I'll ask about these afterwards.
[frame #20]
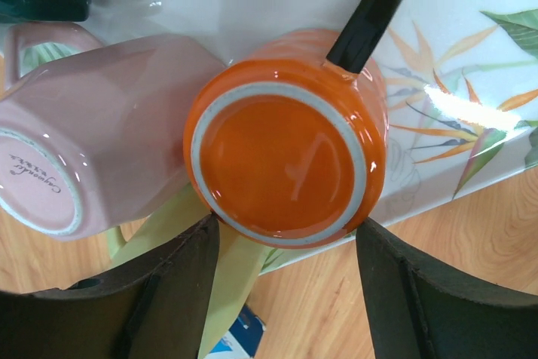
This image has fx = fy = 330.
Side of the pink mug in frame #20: left.
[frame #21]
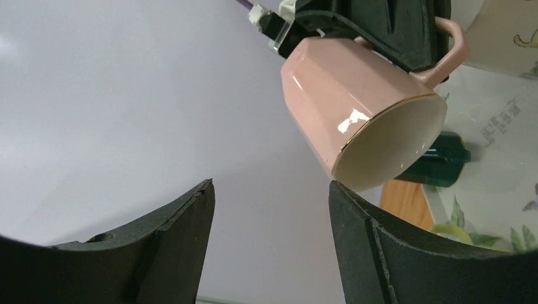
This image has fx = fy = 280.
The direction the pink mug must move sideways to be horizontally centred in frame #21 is left.
